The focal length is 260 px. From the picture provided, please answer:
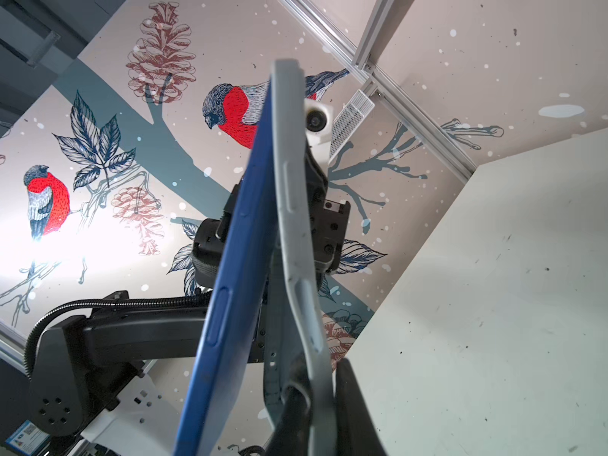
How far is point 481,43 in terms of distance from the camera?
43.5 centimetres

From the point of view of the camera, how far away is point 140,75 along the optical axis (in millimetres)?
668

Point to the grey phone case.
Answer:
(296, 220)

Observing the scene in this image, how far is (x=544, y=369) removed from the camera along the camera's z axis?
25.2cm

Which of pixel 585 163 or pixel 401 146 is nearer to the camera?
pixel 585 163

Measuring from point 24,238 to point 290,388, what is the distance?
87.1 centimetres

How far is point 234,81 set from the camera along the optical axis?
2.226ft

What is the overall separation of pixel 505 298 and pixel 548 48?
37.1 cm

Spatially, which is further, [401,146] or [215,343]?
[401,146]

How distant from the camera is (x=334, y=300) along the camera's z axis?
701mm

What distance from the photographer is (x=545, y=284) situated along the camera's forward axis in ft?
1.000

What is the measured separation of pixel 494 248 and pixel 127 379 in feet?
1.900

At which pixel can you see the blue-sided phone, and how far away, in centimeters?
(233, 284), 9.2 centimeters

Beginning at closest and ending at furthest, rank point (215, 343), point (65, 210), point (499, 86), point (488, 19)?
point (215, 343), point (488, 19), point (499, 86), point (65, 210)

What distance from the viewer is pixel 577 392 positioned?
0.219 metres

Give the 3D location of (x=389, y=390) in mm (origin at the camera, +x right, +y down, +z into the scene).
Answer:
(147, 258, 428)

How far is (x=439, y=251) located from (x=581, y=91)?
0.344 m

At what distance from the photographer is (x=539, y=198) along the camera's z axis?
15.70 inches

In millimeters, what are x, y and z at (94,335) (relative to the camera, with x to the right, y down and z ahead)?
(-220, 106, 292)
